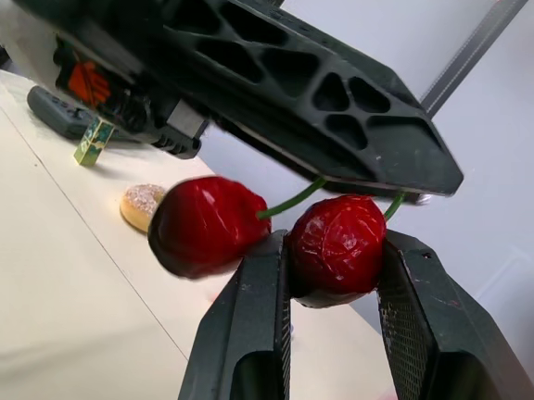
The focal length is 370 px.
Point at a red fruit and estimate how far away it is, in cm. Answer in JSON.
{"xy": [205, 225], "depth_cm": 8.8}
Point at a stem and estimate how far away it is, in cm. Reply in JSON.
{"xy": [264, 215], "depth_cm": 9.4}
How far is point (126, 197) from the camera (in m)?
0.45
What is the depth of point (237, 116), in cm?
7.8
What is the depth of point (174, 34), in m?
0.07
